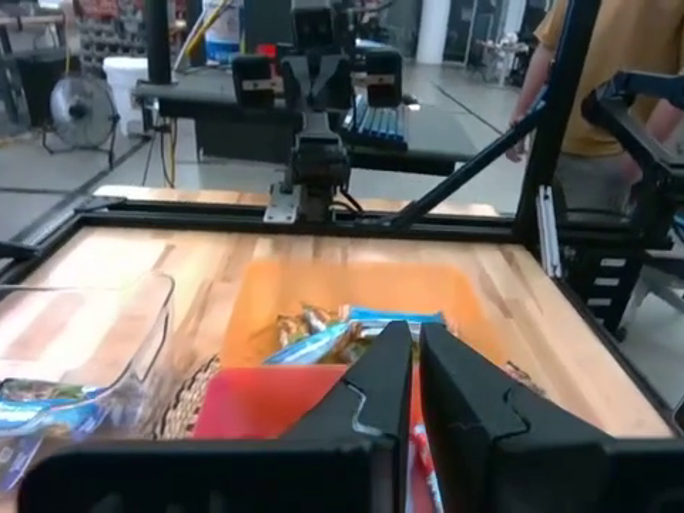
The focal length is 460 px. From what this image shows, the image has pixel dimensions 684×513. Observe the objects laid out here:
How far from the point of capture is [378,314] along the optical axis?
0.522 metres

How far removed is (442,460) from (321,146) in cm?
65.4

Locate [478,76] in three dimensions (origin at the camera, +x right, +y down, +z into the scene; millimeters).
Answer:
(1763, -2329, 5865)

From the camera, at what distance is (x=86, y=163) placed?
3.484 meters

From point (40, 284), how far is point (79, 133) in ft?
12.012

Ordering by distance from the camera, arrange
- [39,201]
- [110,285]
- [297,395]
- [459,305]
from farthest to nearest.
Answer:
[39,201] > [110,285] > [459,305] > [297,395]

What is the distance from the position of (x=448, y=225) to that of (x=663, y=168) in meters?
0.367

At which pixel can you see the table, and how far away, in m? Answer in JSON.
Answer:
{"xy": [583, 365], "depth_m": 0.506}

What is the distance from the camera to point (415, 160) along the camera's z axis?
3.395 feet

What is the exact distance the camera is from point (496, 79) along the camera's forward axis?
578.5 cm

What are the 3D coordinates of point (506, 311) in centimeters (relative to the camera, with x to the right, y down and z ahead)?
(21.8, 7.3, 59.6)

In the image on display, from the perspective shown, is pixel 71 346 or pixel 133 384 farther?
pixel 71 346

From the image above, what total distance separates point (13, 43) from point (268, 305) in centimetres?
447.4

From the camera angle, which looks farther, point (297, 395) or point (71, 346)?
point (71, 346)

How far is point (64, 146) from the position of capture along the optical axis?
12.385 feet

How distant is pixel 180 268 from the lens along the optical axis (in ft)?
2.133

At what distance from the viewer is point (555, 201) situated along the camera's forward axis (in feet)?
2.487

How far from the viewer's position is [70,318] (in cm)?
54.2
